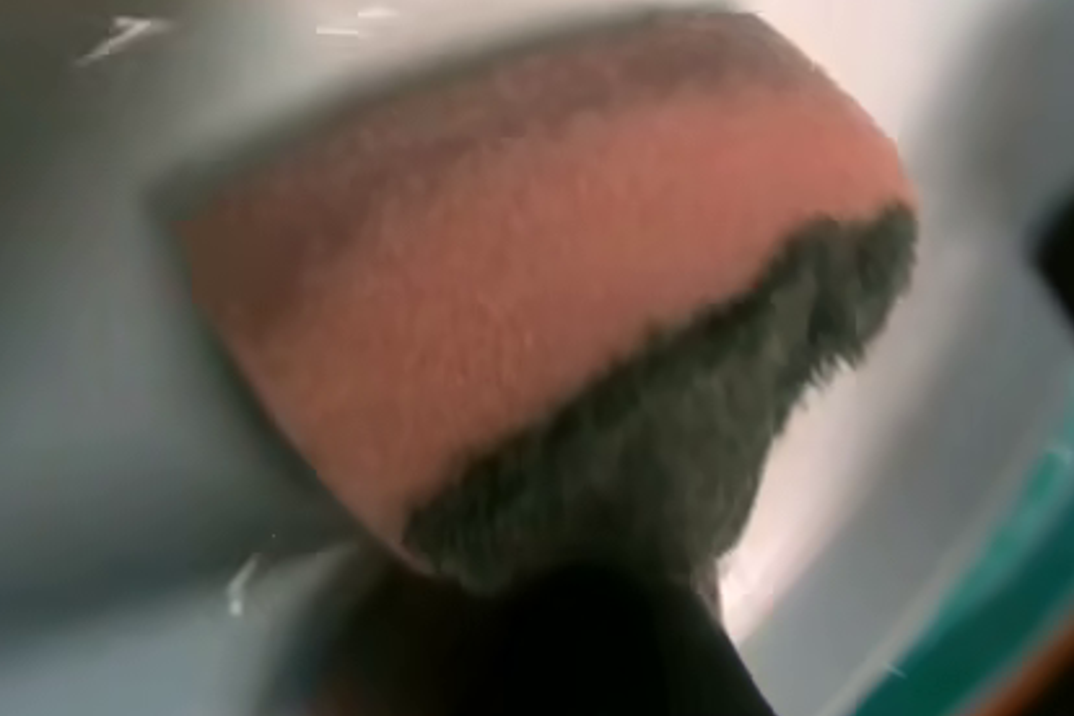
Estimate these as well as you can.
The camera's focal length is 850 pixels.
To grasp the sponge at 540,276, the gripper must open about 6.8 centimetres.
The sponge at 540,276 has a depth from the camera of 7.4 centimetres.
